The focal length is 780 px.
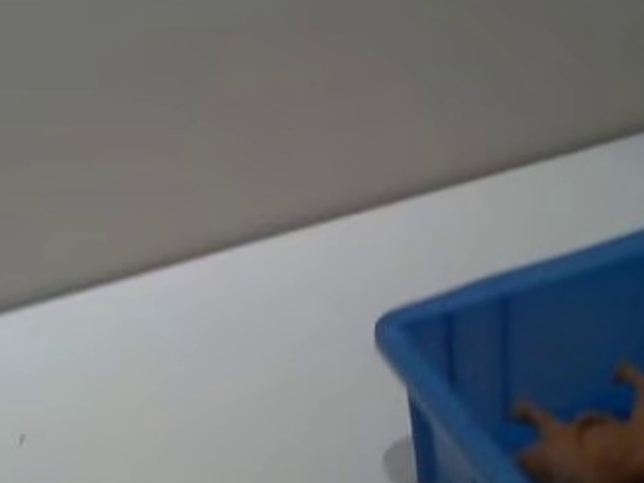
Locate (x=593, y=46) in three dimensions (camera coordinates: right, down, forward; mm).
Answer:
(183, -131, 538)

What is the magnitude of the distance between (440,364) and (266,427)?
0.320 ft

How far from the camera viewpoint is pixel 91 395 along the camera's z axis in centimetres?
36.5

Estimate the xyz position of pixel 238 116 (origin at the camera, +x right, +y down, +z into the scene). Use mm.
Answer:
(-50, -73, 464)

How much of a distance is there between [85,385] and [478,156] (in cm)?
30.7

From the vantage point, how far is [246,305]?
0.424 m

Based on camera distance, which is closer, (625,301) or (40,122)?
(625,301)

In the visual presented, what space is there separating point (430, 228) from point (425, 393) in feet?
0.818

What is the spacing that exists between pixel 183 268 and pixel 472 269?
170 mm

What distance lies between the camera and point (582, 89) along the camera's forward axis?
21.57 inches

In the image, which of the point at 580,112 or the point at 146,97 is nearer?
the point at 146,97

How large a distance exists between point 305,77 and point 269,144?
0.147ft

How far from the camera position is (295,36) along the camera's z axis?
459mm

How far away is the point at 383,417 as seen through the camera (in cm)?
33.7

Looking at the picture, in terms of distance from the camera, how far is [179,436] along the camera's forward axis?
336mm

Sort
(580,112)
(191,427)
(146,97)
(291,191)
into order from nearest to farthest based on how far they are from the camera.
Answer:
(191,427)
(146,97)
(291,191)
(580,112)

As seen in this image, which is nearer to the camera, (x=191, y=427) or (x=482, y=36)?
(x=191, y=427)

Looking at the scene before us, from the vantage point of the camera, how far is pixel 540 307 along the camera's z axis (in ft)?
0.929

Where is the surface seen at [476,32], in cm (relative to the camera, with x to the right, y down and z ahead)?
(9.7, -13.1, 50.2)

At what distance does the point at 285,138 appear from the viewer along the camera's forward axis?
48.0 centimetres

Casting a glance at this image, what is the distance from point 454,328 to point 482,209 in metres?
0.229

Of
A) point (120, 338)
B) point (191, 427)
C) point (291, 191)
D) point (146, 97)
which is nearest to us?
point (191, 427)

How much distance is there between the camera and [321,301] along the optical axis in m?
0.419
